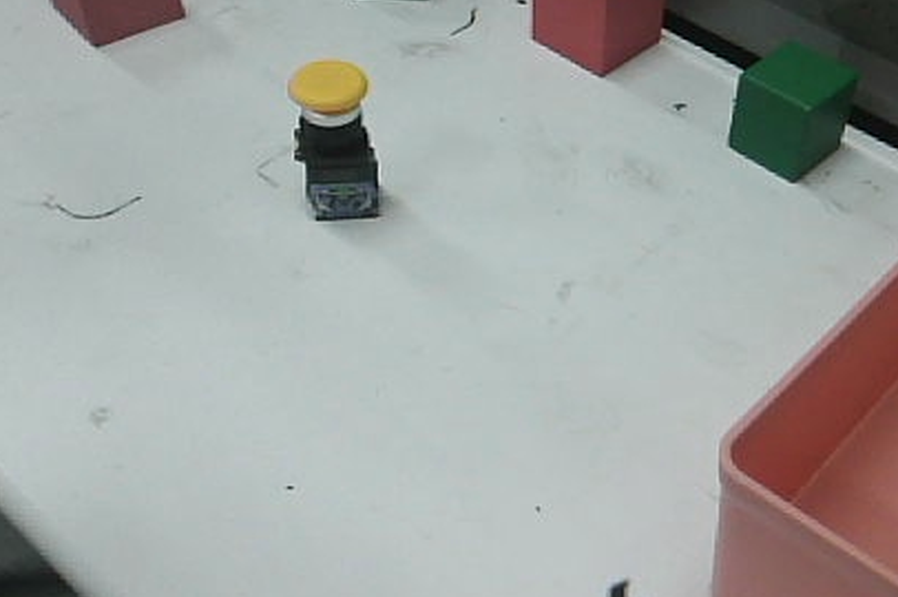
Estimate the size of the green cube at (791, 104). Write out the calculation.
Physical size ~ 6.7 cm
Opposite edges: (764, 165), (817, 51)
Size in the image = sqrt((817 - 764)**2 + (165 - 51)**2) = 126 px
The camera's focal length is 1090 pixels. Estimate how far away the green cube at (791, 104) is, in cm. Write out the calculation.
Depth = focal length * physical size / size in the image = 1090 * 6.7 / 126 = 58.0 cm
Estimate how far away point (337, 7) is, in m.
0.704
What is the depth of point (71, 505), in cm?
45.5
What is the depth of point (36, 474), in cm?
46.4
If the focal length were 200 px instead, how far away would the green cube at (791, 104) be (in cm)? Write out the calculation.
Depth = focal length * physical size / size in the image = 200 * 6.7 / 126 = 10.6 cm
